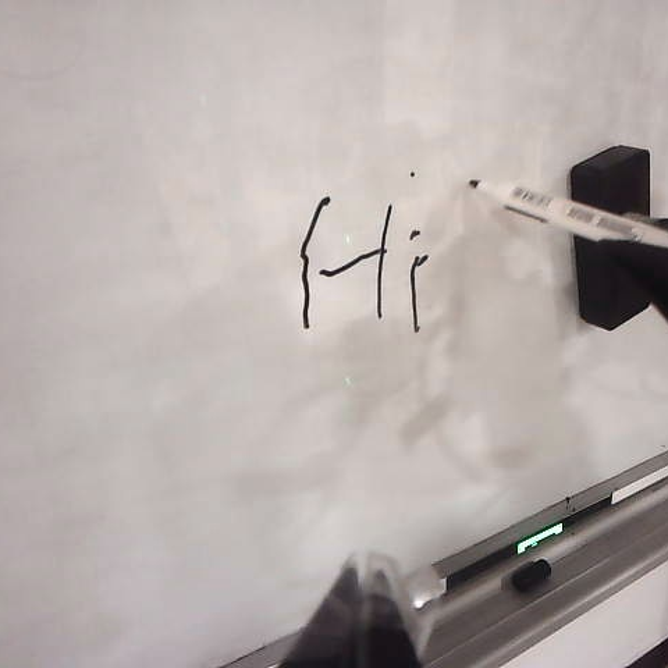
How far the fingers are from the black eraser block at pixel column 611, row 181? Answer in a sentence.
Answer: The black eraser block at pixel column 611, row 181 is located 14.5 in from the end effector's fingertips.
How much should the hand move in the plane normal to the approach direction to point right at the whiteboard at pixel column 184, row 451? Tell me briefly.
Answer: The gripper should go 4.6 in left and 5.3 in down.
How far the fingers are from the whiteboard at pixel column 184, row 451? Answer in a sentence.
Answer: The whiteboard at pixel column 184, row 451 is located 10.3 in from the end effector's fingertips.
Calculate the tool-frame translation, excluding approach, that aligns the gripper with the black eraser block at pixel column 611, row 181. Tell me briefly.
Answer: Move the gripper 5.1 in right and 1.3 in down.
